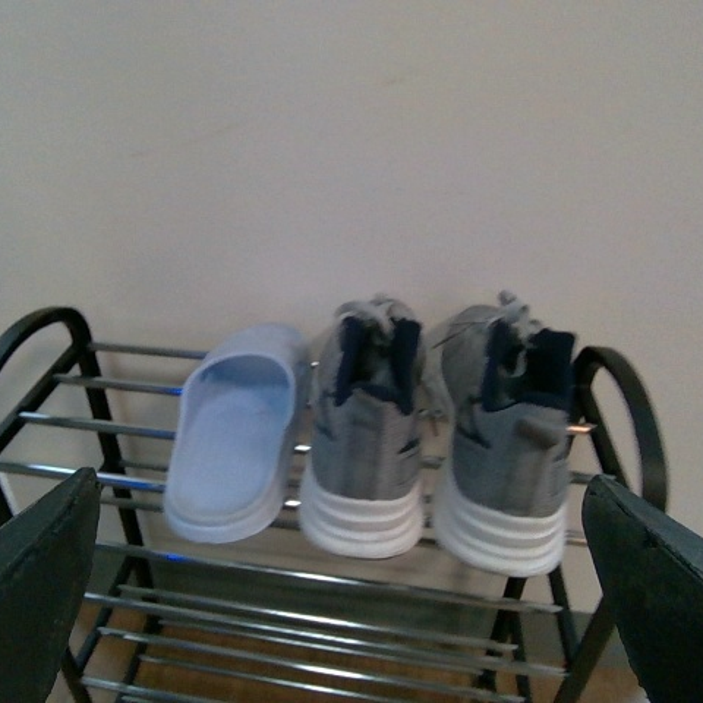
Question: What forward distance along the approach axis separates the fingertips from the sneaker located at (361, 511)?
Answer: roughly 7.8 inches

Question: How far to the side of the end effector does the side-on shoe located at (243, 399) lie?
Answer: left by 1.9 inches

Question: Which way is the sneaker located at (361, 511) from the gripper, left or right?
Answer: right

Question: depth from camera for the side-on shoe located at (243, 399)
Answer: roughly 18.3 inches

